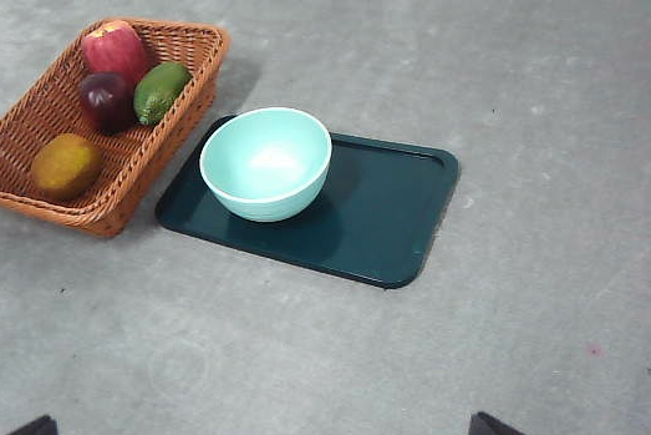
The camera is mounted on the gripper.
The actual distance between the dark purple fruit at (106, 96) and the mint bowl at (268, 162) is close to 19.3 cm.
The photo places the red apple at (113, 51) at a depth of 62.0 cm.
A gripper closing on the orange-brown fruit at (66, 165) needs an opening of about 6.9 cm.
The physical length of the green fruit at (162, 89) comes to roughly 7.5 cm.
